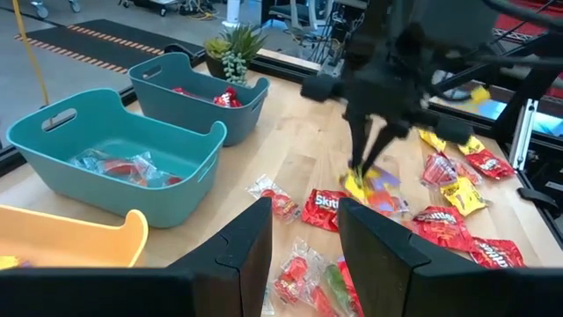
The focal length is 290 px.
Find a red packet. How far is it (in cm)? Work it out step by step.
Position in the image: (495, 254)
Opposite edges: (473, 251), (522, 256)
Apparent size = sqrt((522 - 473)**2 + (256 - 251)**2) = 49 px
Actual size ~ 6.1 cm
Depth = focal length * actual size / apparent size = 290 * 6.1 / 49 = 36.1 cm
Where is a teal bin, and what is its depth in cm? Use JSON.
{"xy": [102, 128], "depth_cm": 39.6}
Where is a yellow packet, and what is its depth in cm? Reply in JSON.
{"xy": [460, 193], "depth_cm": 44.2}
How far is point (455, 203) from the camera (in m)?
0.430
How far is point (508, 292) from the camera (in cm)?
3.6
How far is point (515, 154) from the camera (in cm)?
58.4
